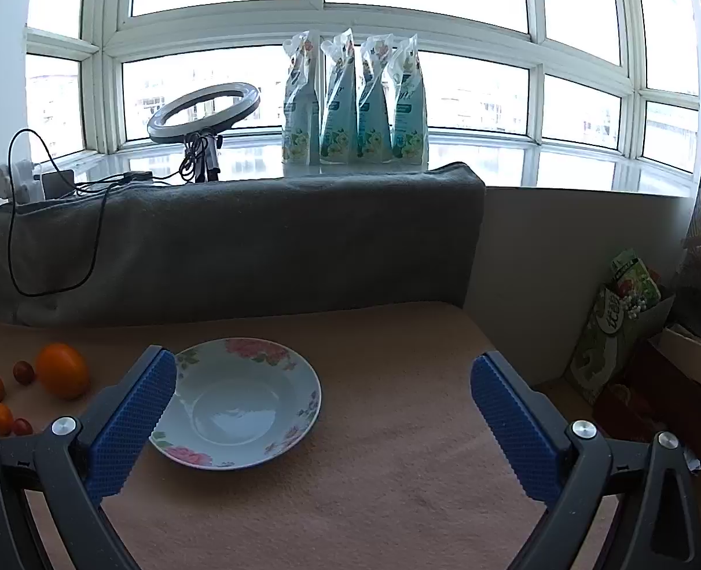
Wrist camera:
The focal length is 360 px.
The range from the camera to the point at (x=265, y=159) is 1032 millimetres.
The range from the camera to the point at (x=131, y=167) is 953 millimetres.
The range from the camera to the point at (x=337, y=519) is 236 millimetres.
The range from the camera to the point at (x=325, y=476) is 274 millimetres.
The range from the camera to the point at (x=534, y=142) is 1204 millimetres.
